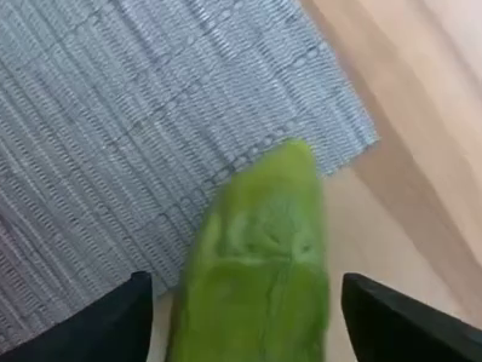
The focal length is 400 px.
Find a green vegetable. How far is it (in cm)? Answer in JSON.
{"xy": [256, 302], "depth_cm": 9.4}
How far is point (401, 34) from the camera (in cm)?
11.3
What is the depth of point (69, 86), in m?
0.111
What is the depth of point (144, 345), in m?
0.094
